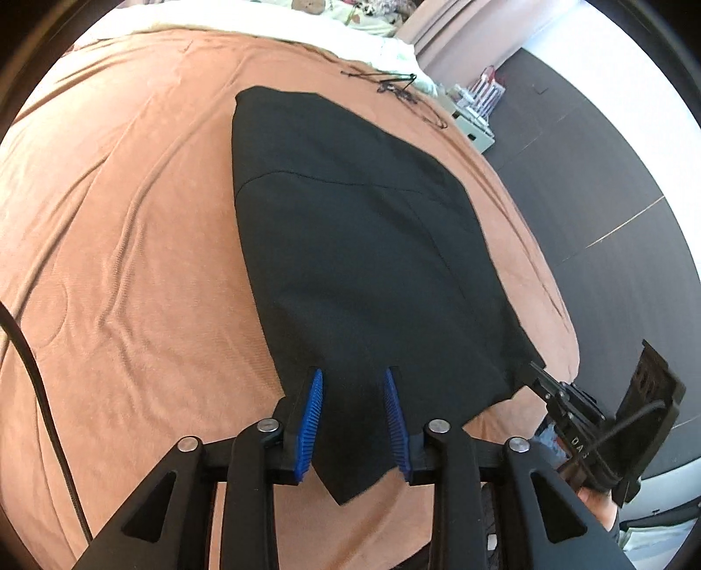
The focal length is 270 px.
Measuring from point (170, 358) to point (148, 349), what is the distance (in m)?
0.02

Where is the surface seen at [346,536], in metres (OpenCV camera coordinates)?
(-0.004, 0.168, 0.144)

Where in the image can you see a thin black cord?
(394,85)

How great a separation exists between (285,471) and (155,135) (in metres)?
0.32

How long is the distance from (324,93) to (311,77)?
0.07 metres

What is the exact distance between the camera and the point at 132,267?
0.14 meters

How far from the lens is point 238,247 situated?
0.20m

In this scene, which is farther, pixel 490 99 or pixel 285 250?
pixel 490 99

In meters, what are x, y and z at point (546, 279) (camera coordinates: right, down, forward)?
(0.496, -0.066, 0.556)

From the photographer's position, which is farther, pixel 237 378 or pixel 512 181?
pixel 512 181

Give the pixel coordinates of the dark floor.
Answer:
[591,176]

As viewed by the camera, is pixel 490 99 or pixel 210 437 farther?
pixel 490 99

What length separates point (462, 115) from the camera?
111.4cm

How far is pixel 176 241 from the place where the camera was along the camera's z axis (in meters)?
0.17

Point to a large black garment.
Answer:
[350, 240]

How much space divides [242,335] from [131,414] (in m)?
0.10

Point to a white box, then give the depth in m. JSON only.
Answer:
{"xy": [473, 127], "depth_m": 1.179}

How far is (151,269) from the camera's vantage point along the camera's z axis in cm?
15.3

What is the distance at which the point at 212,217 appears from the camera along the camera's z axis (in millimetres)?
194

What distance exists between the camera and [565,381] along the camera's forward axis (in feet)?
1.46

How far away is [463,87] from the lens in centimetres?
115.0

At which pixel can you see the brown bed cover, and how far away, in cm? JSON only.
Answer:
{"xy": [132, 262], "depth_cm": 14.6}
